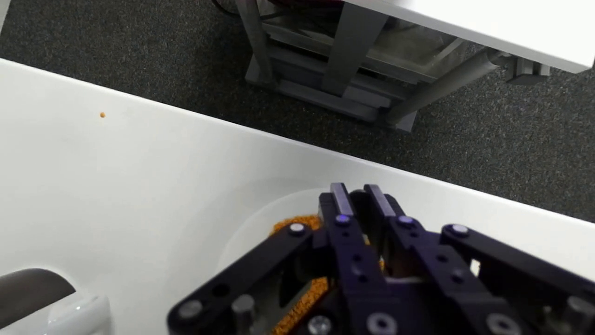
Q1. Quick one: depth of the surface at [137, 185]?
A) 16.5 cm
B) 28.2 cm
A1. B

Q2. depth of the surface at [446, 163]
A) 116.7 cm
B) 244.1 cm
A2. A

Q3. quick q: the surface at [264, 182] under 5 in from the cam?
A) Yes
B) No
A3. B

